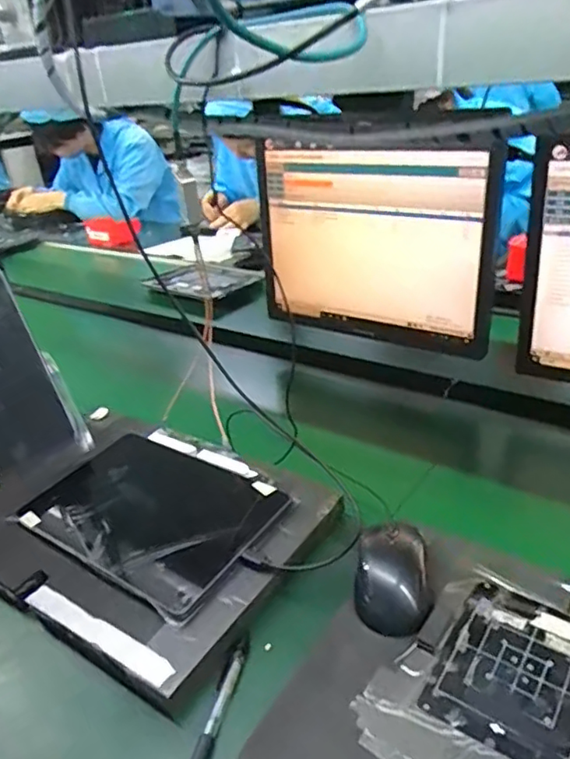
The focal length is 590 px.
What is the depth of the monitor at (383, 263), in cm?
86.6
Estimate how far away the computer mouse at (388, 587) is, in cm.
50.7
